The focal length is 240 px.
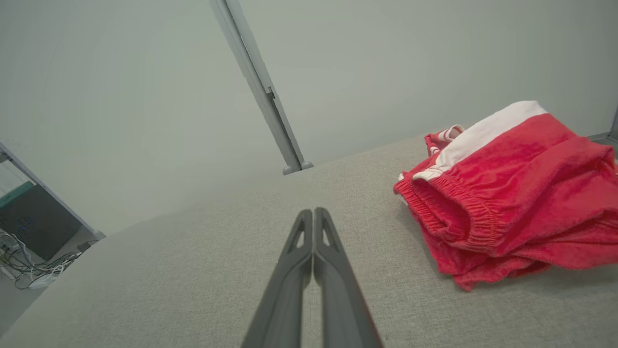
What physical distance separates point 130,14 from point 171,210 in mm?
688

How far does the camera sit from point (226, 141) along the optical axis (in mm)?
820

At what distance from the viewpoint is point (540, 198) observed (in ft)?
0.560

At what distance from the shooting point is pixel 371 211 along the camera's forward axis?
1.033 ft

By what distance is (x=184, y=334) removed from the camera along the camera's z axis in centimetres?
26.6

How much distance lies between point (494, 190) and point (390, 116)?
594 mm

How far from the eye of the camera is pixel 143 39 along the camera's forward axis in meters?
0.657

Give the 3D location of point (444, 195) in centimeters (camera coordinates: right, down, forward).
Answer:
(12.4, 0.3, 21.2)

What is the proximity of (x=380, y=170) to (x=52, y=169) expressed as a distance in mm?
1248

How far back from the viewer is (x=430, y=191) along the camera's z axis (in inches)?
9.26

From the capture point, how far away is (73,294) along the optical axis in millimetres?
431

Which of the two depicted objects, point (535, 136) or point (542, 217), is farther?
point (535, 136)

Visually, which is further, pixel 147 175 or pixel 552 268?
pixel 147 175

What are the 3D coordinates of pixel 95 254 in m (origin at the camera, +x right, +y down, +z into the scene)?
(-0.512, 0.149, 0.559)

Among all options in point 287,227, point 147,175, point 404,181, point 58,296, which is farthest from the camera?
point 147,175

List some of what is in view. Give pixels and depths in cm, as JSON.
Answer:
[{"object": "garment", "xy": [512, 193], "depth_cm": 18.4}]

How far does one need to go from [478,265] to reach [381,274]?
0.085 m

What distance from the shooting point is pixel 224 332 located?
25.0 centimetres
